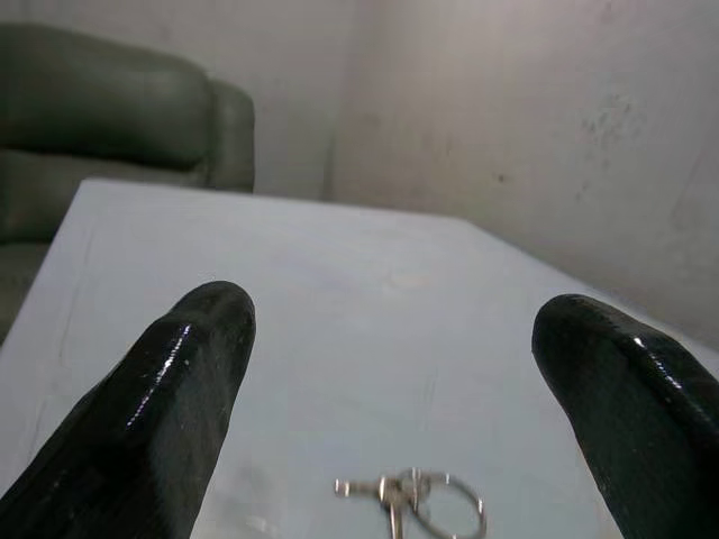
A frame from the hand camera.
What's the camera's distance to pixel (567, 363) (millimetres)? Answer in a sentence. Pixel (567, 363) has a depth from the camera of 90 millimetres.
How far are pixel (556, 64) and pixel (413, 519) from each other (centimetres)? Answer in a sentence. The distance of pixel (556, 64) from pixel (413, 519) is about 97.6 centimetres.
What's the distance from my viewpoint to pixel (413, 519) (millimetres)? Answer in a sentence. The range from the camera to pixel (413, 519) is 236 millimetres.
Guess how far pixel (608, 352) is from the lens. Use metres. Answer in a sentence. From the viewpoint of this photo, pixel (608, 352) is 0.078 metres away.
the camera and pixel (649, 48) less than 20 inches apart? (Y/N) N
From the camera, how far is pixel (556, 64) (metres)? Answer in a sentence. From the lens, pixel (556, 64) is about 0.941 metres away.
